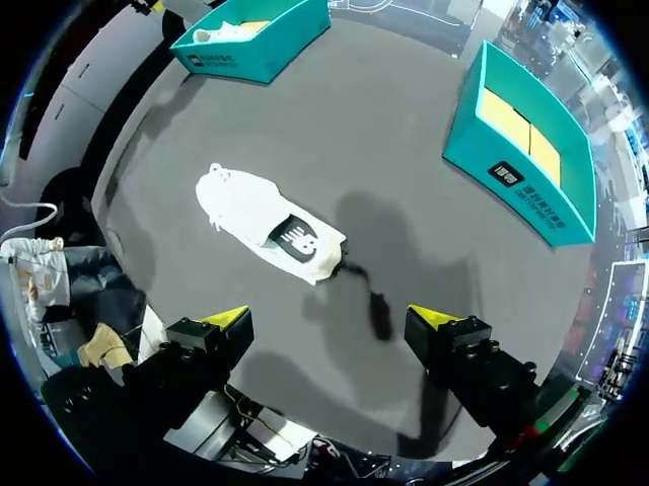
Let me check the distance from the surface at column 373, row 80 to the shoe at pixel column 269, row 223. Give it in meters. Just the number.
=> 0.380
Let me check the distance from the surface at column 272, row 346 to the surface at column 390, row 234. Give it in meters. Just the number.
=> 0.288
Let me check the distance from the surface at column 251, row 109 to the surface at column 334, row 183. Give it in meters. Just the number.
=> 0.261
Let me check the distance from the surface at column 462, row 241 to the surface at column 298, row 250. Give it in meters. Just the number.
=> 0.281
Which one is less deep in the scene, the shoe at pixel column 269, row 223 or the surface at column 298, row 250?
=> shoe at pixel column 269, row 223
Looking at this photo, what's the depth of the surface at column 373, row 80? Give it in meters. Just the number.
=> 0.374
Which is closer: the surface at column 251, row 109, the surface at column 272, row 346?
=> surface at column 272, row 346
